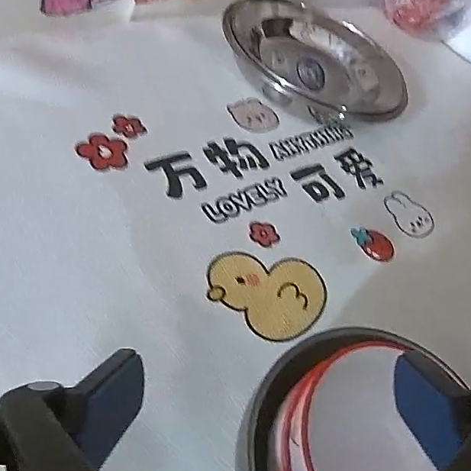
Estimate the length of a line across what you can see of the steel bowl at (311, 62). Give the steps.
True size ≈ 16.3 cm
Edge pixels: (222, 23), (405, 105)
Size in pixels = sqrt((405 - 222)^2 + (105 - 23)^2) = 201 px
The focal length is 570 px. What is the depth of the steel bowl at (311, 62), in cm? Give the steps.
Distance from the camera = focal length * true size / size in pixels = 570 * 16.3 / 201 = 46.2 cm
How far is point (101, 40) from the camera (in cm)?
40.4
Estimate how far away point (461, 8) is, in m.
0.625
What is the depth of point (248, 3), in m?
0.469
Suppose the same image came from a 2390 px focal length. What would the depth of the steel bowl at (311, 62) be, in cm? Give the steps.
Distance from the camera = focal length * true size / size in pixels = 2390 * 16.3 / 201 = 193.8 cm
